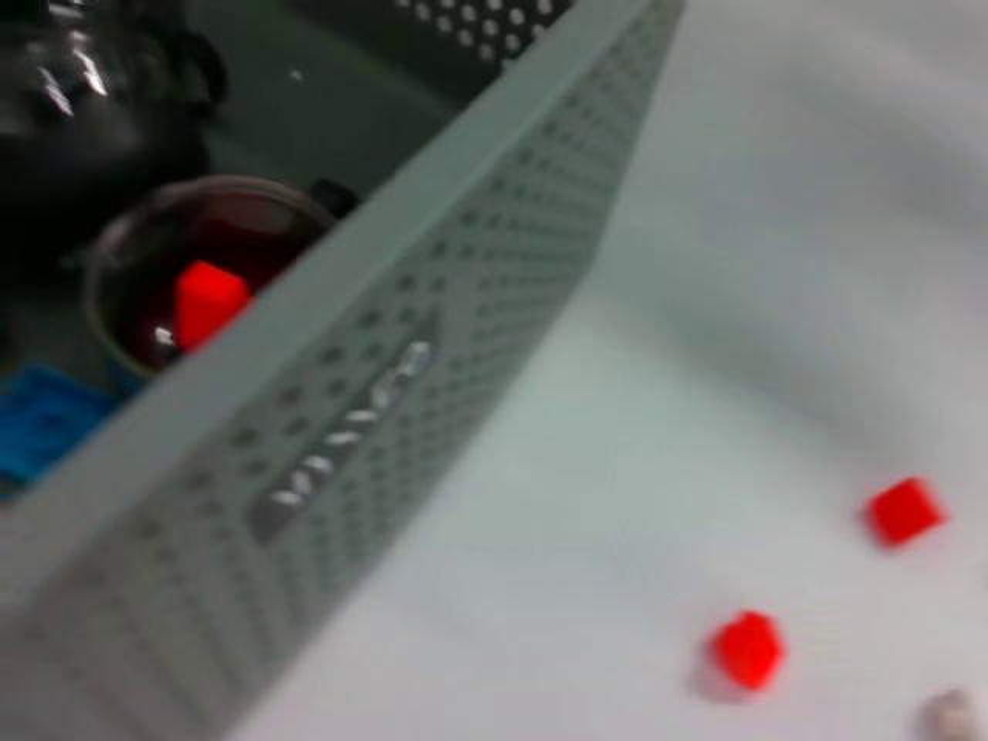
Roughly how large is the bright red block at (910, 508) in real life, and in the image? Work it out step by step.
Actual size ≈ 2.1 cm
Edges: (873, 529), (935, 495)
Size in the image = √((935 − 873)² + (529 − 495)²) = 71 px
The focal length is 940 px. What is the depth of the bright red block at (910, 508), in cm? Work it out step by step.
Depth = focal length × actual size ÷ size in the image = 940 × 2.1 ÷ 71 = 27.8 cm
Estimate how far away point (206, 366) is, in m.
0.140
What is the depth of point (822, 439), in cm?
31.1
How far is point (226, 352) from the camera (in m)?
0.142
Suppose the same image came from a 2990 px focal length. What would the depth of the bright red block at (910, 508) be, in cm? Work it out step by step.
Depth = focal length × actual size ÷ size in the image = 2990 × 2.1 ÷ 71 = 88.4 cm
